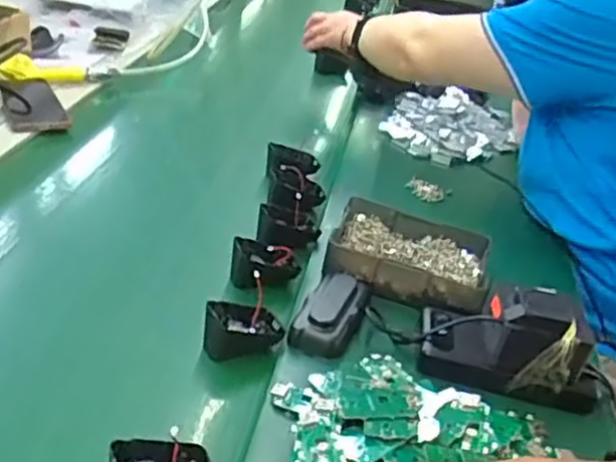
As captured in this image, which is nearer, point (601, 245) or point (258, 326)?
point (258, 326)

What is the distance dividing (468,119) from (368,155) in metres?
0.212

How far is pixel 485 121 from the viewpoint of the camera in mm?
1165

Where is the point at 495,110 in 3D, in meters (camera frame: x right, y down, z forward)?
(0.329, -0.210, 1.225)

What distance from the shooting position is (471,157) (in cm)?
107.9

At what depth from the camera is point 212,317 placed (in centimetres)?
57.9

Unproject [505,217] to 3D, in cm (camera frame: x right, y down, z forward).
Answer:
(26.6, -1.8, 94.3)

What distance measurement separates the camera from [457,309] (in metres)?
0.680

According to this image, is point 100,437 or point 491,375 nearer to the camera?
point 491,375

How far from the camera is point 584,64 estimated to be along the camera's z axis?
81.1 centimetres

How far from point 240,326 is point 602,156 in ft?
1.651

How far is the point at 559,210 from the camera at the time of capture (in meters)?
0.859

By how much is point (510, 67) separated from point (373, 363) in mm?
441

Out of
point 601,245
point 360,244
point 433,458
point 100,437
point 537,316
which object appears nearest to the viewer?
point 433,458

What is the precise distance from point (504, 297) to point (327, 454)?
22.5cm

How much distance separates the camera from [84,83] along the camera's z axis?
1100 mm

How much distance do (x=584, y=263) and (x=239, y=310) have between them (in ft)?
1.501

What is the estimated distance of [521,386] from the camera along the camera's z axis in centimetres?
59.7

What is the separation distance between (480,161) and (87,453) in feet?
3.159

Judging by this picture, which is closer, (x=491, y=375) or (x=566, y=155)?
(x=491, y=375)

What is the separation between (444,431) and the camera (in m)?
0.523

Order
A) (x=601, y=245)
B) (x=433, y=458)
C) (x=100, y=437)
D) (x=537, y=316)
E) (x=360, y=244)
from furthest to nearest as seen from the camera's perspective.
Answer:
(x=100, y=437)
(x=601, y=245)
(x=360, y=244)
(x=537, y=316)
(x=433, y=458)

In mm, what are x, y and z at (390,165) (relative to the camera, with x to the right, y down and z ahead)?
(124, -99, 1045)
